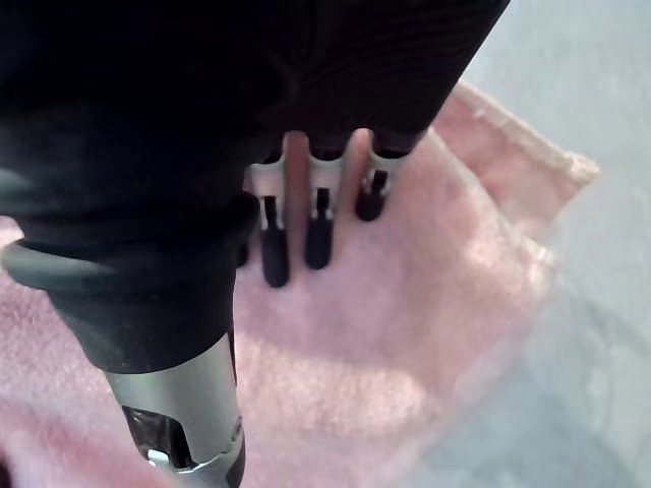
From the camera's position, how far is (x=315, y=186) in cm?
14.9

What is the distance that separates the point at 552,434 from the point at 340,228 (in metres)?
0.211

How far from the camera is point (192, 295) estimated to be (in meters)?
0.062

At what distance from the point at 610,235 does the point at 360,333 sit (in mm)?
179

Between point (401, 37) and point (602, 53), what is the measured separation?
8.70 inches

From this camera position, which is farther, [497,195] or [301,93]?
[497,195]

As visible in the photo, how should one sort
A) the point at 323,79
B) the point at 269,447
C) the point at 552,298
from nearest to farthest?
the point at 323,79 → the point at 269,447 → the point at 552,298

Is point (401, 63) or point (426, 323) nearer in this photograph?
point (401, 63)

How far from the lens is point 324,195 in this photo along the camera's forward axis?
0.504 ft

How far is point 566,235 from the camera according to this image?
0.198 metres

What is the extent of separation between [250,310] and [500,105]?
185 millimetres

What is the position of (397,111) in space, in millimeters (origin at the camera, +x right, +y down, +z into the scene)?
(22, -39, 83)

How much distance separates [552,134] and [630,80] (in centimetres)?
7.1

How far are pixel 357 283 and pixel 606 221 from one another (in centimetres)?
17.0

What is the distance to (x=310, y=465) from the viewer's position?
179mm

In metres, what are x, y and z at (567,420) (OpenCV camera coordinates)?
(0.177, 0.117, 0.218)

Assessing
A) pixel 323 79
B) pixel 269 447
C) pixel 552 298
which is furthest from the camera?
pixel 552 298

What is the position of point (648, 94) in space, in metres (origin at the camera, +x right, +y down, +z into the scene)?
(0.219, -0.106, 0.198)

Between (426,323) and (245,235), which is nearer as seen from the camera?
(245,235)

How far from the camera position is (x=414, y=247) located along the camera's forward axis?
0.653 feet

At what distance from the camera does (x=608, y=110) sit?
19.4 cm

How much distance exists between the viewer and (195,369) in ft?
0.235

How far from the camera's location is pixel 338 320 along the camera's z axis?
196mm
